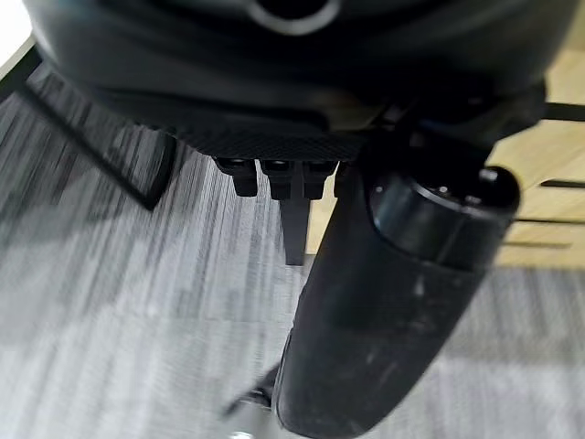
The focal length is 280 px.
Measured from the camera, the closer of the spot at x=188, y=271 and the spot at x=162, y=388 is the spot at x=162, y=388.
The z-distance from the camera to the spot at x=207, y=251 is 0.658 m.
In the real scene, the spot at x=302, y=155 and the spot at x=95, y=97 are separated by 0.041 m, point to point.
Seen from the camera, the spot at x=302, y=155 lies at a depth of 0.067 m.
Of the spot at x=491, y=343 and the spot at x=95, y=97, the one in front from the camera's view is the spot at x=95, y=97.
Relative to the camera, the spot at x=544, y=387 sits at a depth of 0.533 m.
